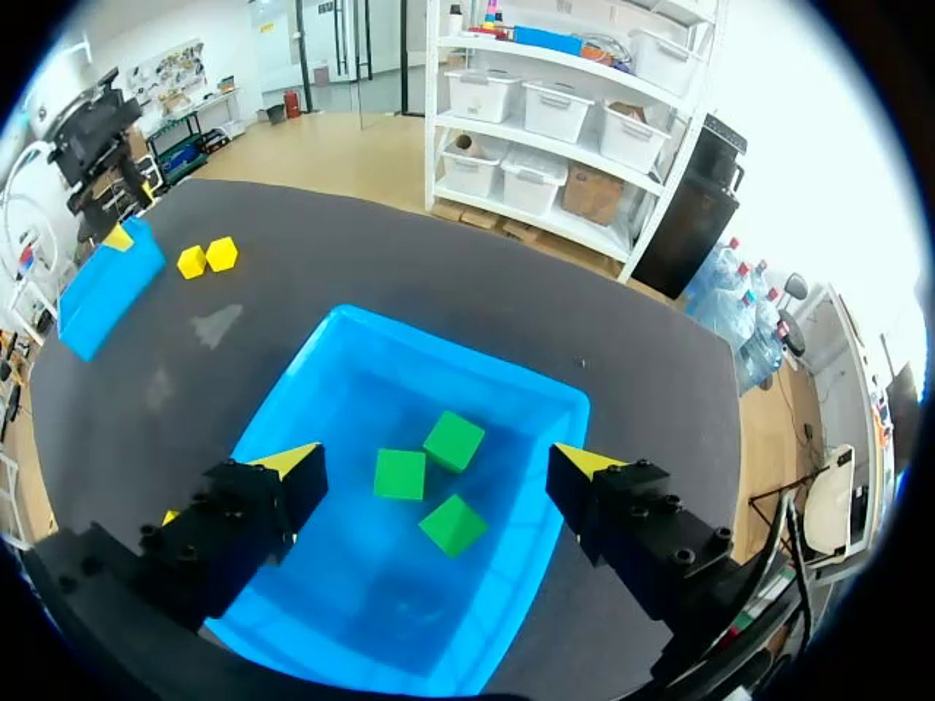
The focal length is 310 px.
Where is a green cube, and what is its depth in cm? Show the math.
Position in the image: (453, 441)
Opposite edges: (433, 430), (473, 454)
Size in the image = √((473 − 433)² + (454 − 430)²) = 47 px
True size ≈ 2.9 cm
Depth = focal length × true size / size in the image = 310 × 2.9 / 47 = 19.1 cm
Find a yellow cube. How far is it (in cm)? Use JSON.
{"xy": [222, 251], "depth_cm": 29.7}
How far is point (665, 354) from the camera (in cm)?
27.1
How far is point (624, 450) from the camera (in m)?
0.216
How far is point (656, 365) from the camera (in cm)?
26.3
